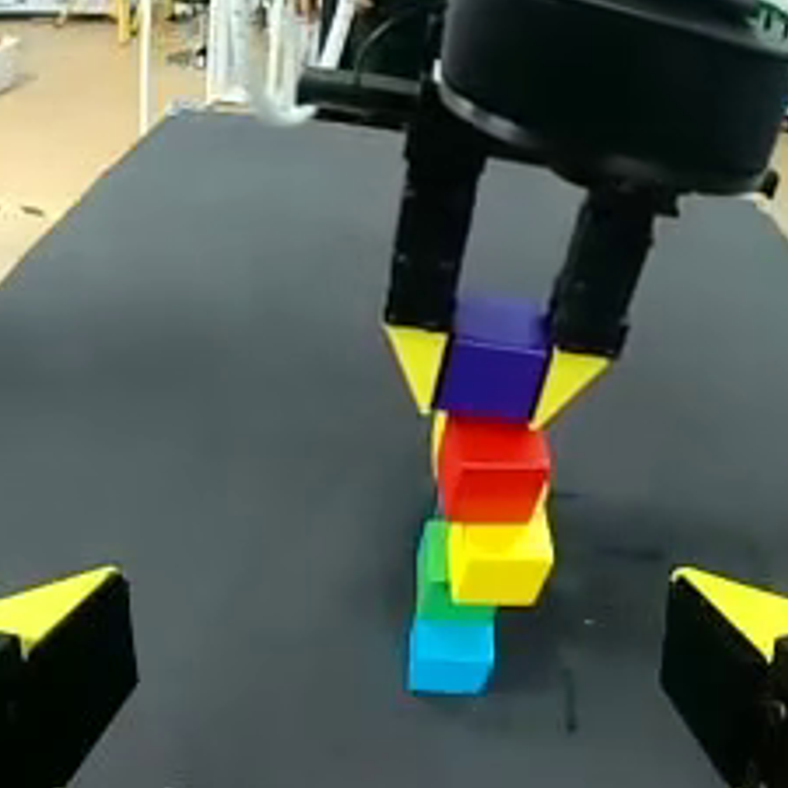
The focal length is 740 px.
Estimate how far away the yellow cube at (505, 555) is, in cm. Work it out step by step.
Physical size ≈ 3.4 cm
Edge pixels: (450, 555), (551, 555)
Size in the image = 551 - 450 = 101 px
Depth = focal length × physical size / size in the image = 740 × 3.4 / 101 = 24.9 cm
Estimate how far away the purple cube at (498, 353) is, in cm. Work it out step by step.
Physical size ≈ 3.8 cm
Edge pixels: (485, 414), (510, 301)
Size in the image = √((510 - 485)² + (414 - 301)²) = 116 px
Depth = focal length × physical size / size in the image = 740 × 3.8 / 116 = 24.2 cm
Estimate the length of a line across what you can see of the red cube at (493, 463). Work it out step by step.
Physical size ≈ 3.5 cm
Edge pixels: (493, 422), (493, 523)
Size in the image = 523 - 422 = 101 px
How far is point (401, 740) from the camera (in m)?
0.259
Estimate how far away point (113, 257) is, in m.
0.511
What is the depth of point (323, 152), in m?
0.719
